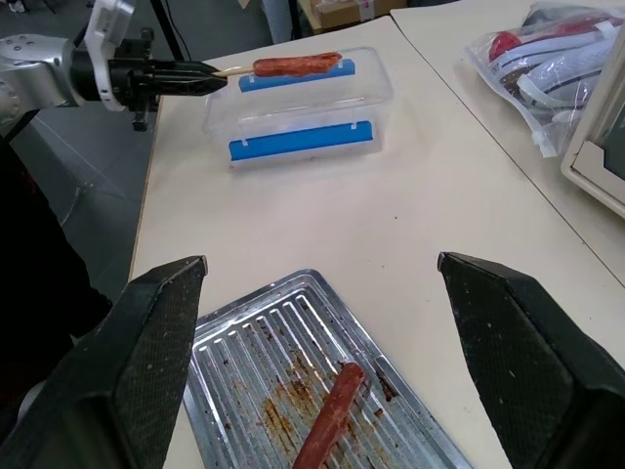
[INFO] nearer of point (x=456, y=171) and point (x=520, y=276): point (x=520, y=276)
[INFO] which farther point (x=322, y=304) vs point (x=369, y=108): point (x=369, y=108)
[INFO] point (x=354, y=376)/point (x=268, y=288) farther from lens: point (x=268, y=288)
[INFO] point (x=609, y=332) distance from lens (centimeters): 27
